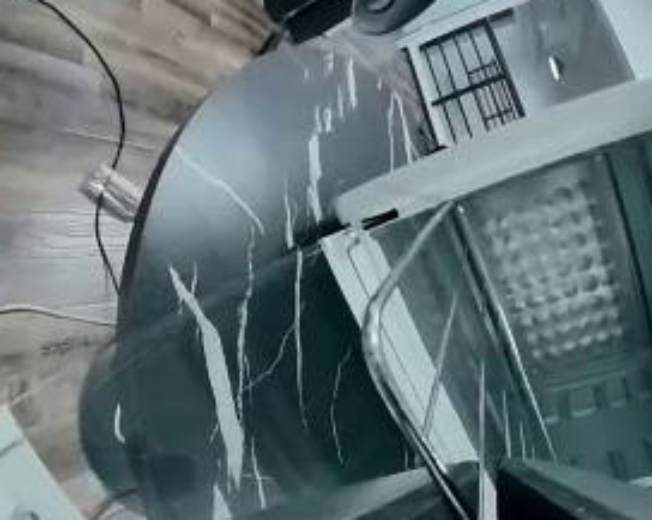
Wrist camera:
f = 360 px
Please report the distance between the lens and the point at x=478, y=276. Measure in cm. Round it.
40 cm.
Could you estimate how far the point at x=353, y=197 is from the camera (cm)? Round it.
The camera is 23 cm from the point at x=353, y=197.
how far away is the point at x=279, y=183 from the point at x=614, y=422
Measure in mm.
It comes to 417 mm.
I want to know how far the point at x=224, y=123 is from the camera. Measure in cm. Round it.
Roughly 22 cm.
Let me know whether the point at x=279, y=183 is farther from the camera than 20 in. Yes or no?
no
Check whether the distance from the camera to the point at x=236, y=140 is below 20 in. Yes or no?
yes
